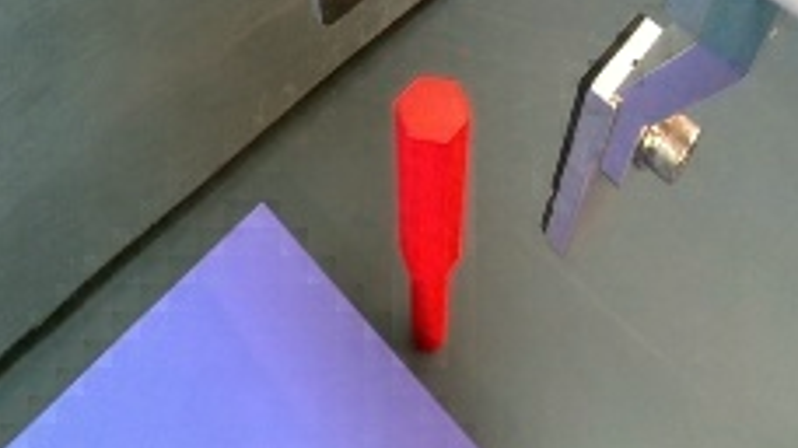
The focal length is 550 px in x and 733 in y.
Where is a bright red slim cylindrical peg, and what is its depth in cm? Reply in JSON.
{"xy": [435, 117], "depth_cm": 16.0}
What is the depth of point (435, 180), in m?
0.165
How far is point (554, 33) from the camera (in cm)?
33.6
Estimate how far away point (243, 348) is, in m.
0.176
